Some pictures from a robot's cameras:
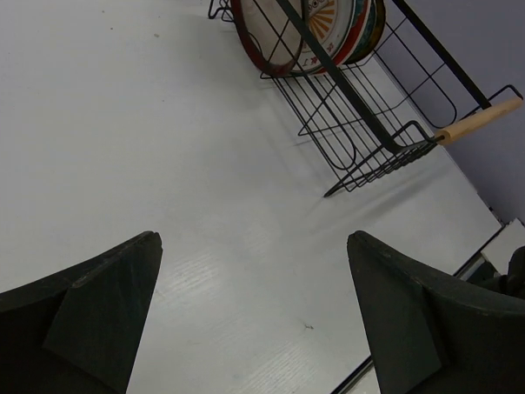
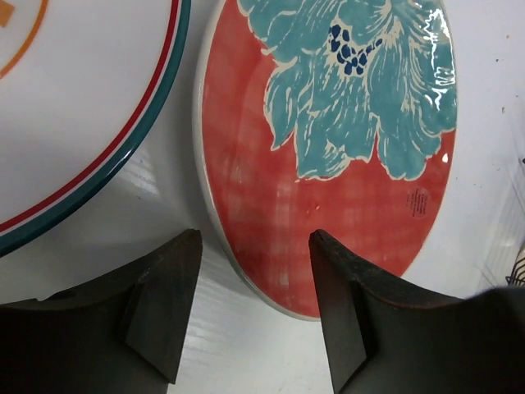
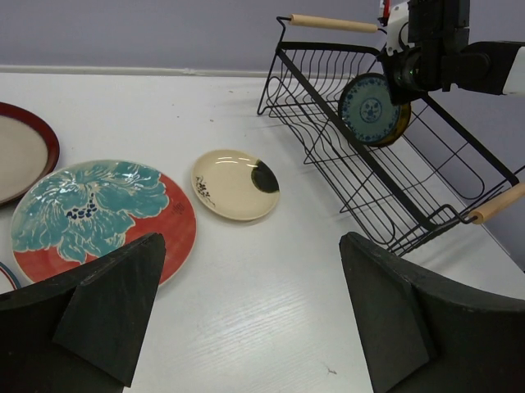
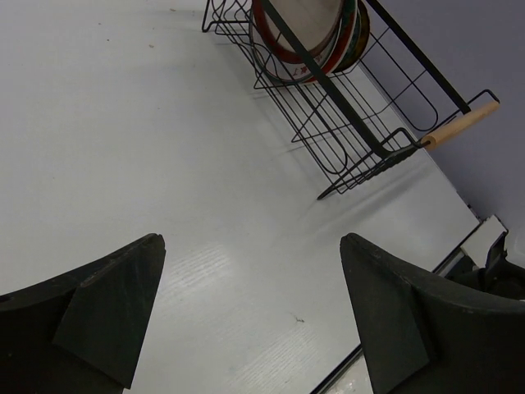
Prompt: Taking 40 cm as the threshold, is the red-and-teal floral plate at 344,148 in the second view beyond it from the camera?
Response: No

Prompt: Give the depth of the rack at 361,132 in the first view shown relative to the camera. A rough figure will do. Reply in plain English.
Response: About 62 cm from the camera.

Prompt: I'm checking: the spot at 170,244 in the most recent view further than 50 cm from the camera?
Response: No

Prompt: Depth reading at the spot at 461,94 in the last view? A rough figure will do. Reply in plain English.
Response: Maybe 71 cm.

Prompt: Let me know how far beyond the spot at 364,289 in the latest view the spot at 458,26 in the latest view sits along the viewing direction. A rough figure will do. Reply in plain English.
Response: Roughly 56 cm.

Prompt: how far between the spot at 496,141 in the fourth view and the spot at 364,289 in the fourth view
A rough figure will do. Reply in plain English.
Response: About 76 cm.

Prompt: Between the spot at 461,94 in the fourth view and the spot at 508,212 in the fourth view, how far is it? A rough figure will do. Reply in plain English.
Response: Approximately 29 cm.

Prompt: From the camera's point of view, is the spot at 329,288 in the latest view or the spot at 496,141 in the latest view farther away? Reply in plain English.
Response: The spot at 496,141 in the latest view is the more distant one.

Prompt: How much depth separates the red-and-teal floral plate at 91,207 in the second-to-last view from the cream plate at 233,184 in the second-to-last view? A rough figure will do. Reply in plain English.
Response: The gap is 12 cm.

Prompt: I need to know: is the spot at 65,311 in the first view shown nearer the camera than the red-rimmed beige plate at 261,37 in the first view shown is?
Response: Yes

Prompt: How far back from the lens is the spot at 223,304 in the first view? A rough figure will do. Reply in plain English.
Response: Depth: 37 cm.

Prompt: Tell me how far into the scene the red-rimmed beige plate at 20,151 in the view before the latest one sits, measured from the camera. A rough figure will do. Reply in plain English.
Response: Close to 44 cm.

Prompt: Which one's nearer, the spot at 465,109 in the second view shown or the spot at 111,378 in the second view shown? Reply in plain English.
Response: It looks like the spot at 111,378 in the second view shown is nearer.

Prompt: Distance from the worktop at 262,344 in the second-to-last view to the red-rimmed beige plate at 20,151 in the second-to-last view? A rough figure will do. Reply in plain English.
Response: Roughly 42 cm in a straight line.

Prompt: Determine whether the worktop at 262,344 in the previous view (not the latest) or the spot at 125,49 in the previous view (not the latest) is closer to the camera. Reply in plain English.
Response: I'd say the worktop at 262,344 in the previous view (not the latest).

